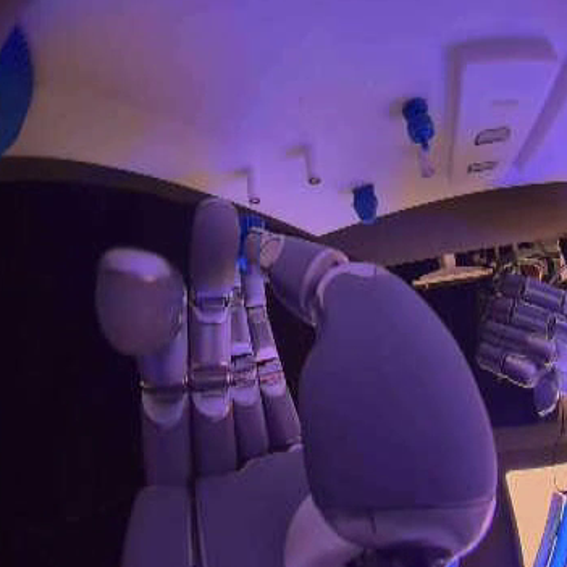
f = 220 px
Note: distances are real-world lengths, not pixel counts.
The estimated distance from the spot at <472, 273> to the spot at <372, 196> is 143.8 cm.
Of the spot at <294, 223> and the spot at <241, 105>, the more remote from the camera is the spot at <294, 223>.
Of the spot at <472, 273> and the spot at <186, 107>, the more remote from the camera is the spot at <472, 273>.
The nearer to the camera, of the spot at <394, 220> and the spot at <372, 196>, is the spot at <372, 196>.
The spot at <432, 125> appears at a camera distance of 8.3 cm.
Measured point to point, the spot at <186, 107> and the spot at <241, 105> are 2.5 cm apart.
